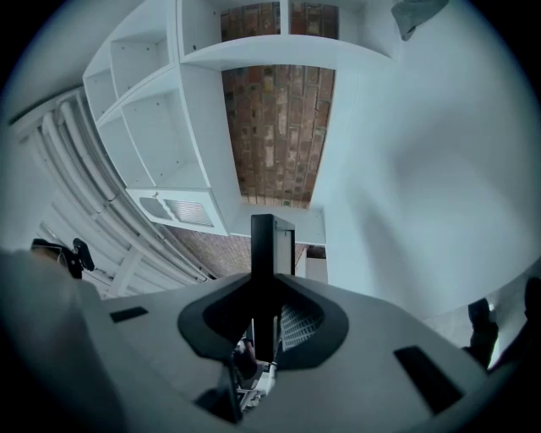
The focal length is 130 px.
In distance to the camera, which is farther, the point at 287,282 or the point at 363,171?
the point at 363,171

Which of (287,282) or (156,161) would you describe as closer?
(287,282)

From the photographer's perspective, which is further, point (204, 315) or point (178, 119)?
point (178, 119)

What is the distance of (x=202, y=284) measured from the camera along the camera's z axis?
74mm

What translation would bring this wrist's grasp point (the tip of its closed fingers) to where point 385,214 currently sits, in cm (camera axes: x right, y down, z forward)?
(22.1, -5.2, 8.3)

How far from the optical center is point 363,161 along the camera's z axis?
24.3 cm

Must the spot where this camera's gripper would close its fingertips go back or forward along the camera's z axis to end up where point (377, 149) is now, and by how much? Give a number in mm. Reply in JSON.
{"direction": "forward", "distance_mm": 92}

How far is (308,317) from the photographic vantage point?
63 mm

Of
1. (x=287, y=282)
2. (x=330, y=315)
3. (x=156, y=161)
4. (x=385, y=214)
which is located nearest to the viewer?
(x=330, y=315)

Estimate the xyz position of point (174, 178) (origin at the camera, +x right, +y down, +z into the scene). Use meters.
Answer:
(-0.289, -0.108, 0.328)

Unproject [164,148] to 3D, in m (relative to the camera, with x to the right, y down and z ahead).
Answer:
(-0.286, -0.177, 0.267)

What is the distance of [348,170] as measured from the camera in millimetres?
304

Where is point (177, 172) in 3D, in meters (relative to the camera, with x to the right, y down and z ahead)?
(-0.292, -0.128, 0.342)

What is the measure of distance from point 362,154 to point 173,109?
1.736ft

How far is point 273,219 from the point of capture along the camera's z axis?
99 millimetres

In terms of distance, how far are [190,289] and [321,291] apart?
82mm

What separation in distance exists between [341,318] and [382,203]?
24.7 centimetres

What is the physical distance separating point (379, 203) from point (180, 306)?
30.9cm

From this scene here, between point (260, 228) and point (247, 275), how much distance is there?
4.0 centimetres

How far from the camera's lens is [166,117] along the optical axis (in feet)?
0.80

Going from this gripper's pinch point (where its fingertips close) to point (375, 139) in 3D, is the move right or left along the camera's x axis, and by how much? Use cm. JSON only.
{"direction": "right", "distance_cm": 22.6}

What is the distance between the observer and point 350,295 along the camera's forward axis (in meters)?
0.06

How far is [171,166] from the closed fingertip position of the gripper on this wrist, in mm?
400

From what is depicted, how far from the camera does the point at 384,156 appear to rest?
18.4cm

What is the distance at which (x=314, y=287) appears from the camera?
0.07m

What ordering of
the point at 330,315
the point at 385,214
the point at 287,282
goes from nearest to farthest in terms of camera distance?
the point at 330,315
the point at 287,282
the point at 385,214

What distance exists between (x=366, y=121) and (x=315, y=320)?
36.7cm
